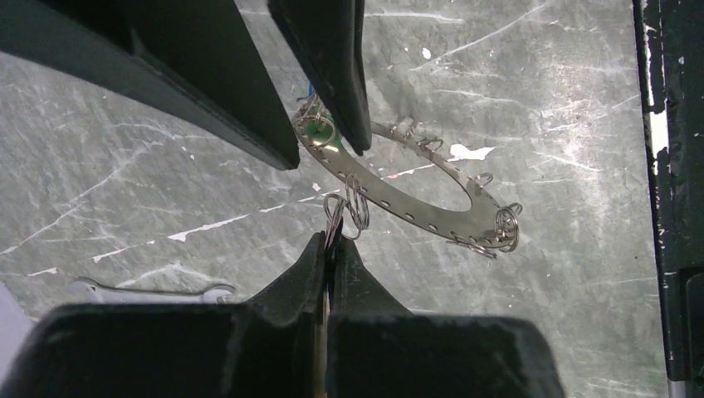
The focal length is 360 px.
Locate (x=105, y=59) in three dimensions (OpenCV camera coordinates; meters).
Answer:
(-0.042, -0.024, 0.061)

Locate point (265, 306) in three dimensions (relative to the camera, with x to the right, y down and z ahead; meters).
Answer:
(-0.019, 0.023, 0.077)

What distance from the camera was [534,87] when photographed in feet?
0.858

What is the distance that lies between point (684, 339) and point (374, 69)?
34.6 cm

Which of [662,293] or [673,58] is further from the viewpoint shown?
[662,293]

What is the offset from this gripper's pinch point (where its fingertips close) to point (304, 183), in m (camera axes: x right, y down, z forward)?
(-0.036, -0.033, 0.175)

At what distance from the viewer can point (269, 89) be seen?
0.354 ft

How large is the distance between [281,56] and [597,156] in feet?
0.844

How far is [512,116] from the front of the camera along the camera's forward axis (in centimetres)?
27.1

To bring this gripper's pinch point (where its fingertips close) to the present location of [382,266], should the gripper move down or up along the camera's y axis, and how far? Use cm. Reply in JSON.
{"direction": "down", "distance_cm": 4.4}

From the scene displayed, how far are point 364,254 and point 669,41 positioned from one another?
273 mm

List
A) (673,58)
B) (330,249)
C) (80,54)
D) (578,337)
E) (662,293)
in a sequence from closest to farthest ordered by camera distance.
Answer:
(80,54), (330,249), (673,58), (662,293), (578,337)

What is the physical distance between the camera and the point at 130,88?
68 mm

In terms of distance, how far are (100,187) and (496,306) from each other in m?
0.414

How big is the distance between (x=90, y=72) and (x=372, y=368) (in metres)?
0.069

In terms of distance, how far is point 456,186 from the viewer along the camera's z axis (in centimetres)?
29.9

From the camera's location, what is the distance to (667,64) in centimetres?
24.1

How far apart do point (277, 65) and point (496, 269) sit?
256 mm

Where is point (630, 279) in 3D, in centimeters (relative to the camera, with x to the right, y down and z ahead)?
(23.6, 6.6, 29.9)

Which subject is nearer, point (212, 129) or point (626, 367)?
point (212, 129)

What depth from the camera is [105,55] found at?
0.195 feet

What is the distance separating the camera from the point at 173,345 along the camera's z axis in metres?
0.032

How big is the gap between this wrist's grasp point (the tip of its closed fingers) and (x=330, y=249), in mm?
25

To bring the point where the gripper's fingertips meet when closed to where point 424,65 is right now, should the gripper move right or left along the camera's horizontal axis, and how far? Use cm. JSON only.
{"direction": "right", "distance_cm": 6.2}

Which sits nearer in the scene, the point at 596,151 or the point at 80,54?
the point at 80,54

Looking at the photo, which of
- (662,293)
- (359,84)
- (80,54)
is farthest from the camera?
(662,293)

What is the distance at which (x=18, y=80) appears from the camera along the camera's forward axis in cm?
34.3
